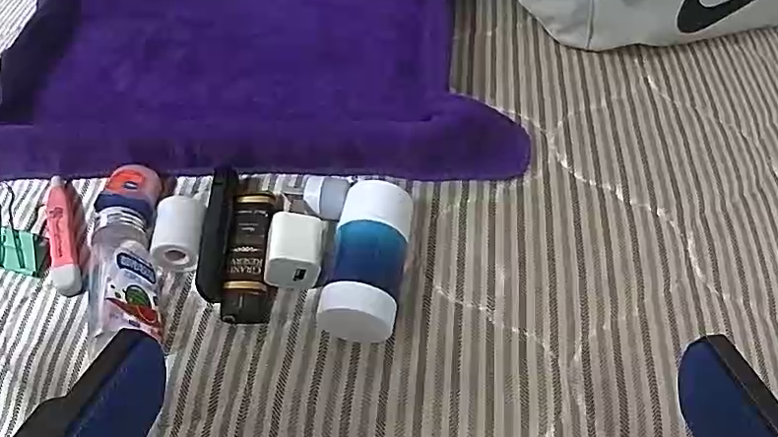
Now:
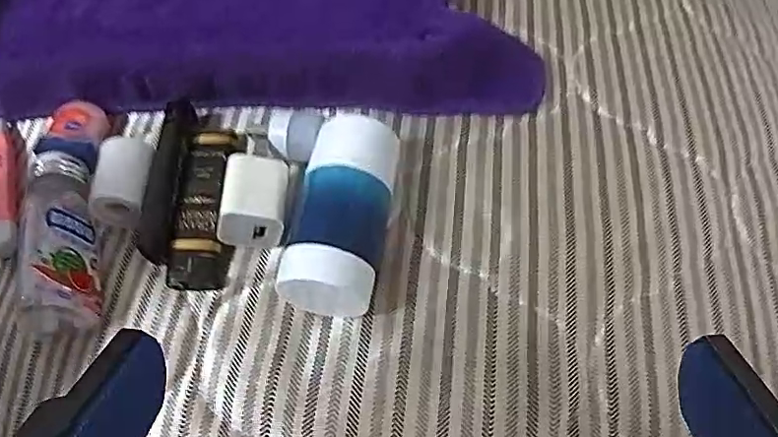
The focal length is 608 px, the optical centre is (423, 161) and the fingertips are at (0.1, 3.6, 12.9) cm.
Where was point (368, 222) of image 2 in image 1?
[390, 266]
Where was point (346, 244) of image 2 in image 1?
[374, 282]
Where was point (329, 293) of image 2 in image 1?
[360, 322]
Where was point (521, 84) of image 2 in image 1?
[510, 155]
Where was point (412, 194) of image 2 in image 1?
[422, 244]
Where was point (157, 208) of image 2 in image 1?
[211, 255]
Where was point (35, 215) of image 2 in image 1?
[107, 259]
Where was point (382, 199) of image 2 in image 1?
[400, 247]
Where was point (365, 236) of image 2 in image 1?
[388, 277]
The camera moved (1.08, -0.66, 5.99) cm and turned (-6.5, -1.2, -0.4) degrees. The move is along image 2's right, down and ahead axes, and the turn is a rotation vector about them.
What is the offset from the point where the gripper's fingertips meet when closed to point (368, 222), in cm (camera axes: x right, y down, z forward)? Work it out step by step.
Same point in image 1: (390, 266)
Lens distortion: small
Without the rotation = (390, 266) rotated by (6.5, 1.2, 0.4) degrees = (403, 196)
Disparity in x = 403 − 368 = 35 px
Pixels from centre = 403 − 423 = -20 px
Depth = (focal length × move right − pixels from centre × move ahead) ÷ disparity = (608 × 1.08 − (-20) × 5.99) ÷ 35 = (656.64 − (-119.8)) ÷ 35 = 776.44 ÷ 35 = 22.2 cm
Right of the camera = (x − centre x) × depth ÷ focal length = (368 − 423) × 22.2 ÷ 608 = -2.0 cm
Down from the camera = (y − centre y) × depth ÷ focal length = (222 − 161) × 22.2 ÷ 608 = 2.2 cm
From the fingertips = (right, down, depth) − fingertips = (-2.0, 2.2, 22.2) − (0.1, 3.6, 12.9) = (-2.1, -1.4, 9.3) cm
Between the fingers? no
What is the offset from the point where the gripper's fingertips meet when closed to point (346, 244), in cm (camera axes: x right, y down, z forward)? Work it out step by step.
Same point in image 1: (374, 282)
Lens distortion: small
Without the rotation = (374, 282) rotated by (6.5, 1.2, 0.4) degrees = (387, 211)
Disparity in x = 387 − 346 = 41 px
Pixels from centre = 387 − 423 = -36 px
Depth = (focal length × move right − pixels from centre × move ahead) ÷ disparity = (608 × 1.08 − (-36) × 5.99) ÷ 41 = (656.64 − (-215.64)) ÷ 41 = 872.28 ÷ 41 = 21.3 cm
Right of the camera = (x − centre x) × depth ÷ focal length = (346 − 423) × 21.3 ÷ 608 = -2.7 cm
Down from the camera = (y − centre y) × depth ÷ focal length = (244 − 161) × 21.3 ÷ 608 = 2.9 cm
From the fingertips = (right, down, depth) − fingertips = (-2.7, 2.9, 21.3) − (0.1, 3.6, 12.9) = (-2.8, -0.7, 8.4) cm
Between the fingers? no
